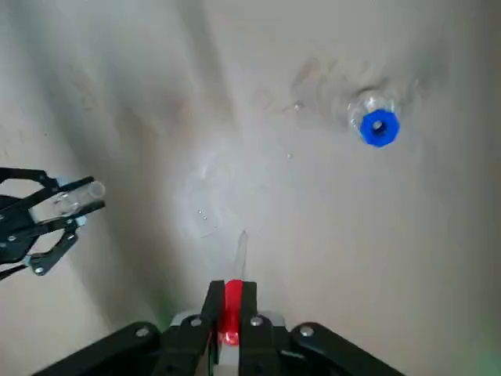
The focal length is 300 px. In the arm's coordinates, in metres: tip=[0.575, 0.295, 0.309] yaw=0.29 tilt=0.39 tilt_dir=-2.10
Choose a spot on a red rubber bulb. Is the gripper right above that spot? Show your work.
Red rubber bulb: at (232, 309)
Going straight down, the gripper lands at: (308, 150)
Error right in the picture ≈ 0.005 m, after correcting for the viewing angle (in raw pixels, the point is left of the landing spot)
Error up in the picture ≈ 0.006 m, after correcting for the viewing angle (in raw pixels, the point is below the landing spot)
Picture right, in the arm's axes = (cos(yaw), sin(yaw)) = (cos(0.29), sin(0.29)) = (0.958, 0.286)
Picture up, in the arm's axes = (-sin(yaw), cos(yaw)) = (-0.286, 0.958)
Move = error right × picture right + error up × picture up = 0.005 × (0.958, 0.286) + 0.006 × (-0.286, 0.958) = (0.003, 0.007) m
Goal = tip + move = (0.575, 0.295) + (0.003, 0.007) = (0.578, 0.302) m
Distance to move = √(0.003² + 0.007²) = 0.008 m
Lined up (within 0.02 m)? 0.008 < 0.02, so yes
